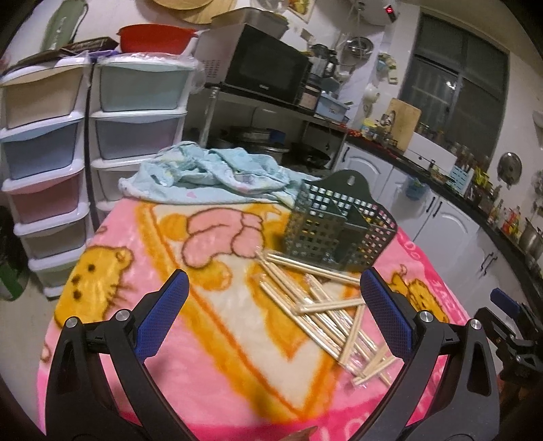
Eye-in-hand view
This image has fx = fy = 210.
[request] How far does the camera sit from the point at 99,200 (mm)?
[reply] 559 mm
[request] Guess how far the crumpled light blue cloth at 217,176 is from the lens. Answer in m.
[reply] 0.452 m
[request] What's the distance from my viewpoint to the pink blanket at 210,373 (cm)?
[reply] 15.7 cm
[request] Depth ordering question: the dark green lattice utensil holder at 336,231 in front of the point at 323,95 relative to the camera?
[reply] yes
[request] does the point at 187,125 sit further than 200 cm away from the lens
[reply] no
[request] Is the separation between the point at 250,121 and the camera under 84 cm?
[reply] no
